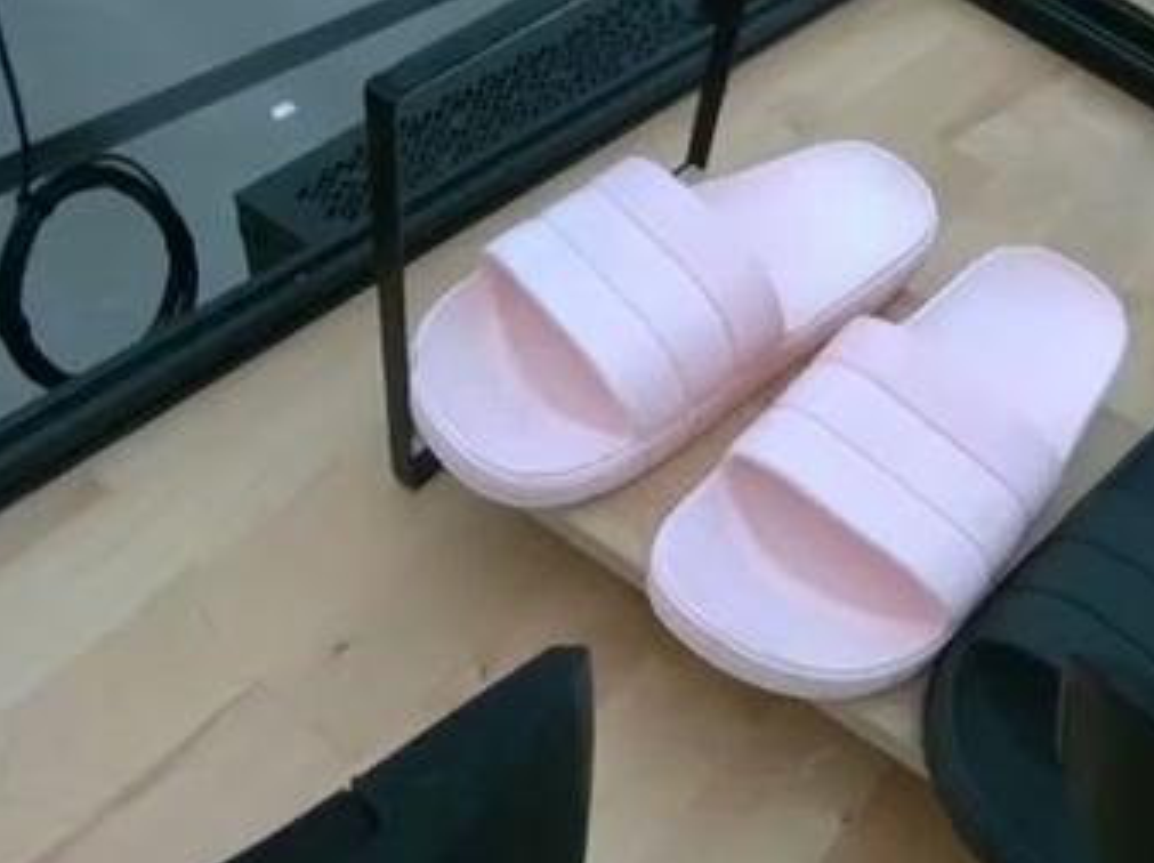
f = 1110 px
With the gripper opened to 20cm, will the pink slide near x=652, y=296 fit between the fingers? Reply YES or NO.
YES.
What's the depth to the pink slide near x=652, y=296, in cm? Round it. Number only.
38
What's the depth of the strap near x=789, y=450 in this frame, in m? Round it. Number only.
0.37
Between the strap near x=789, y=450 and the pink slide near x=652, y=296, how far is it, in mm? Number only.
72
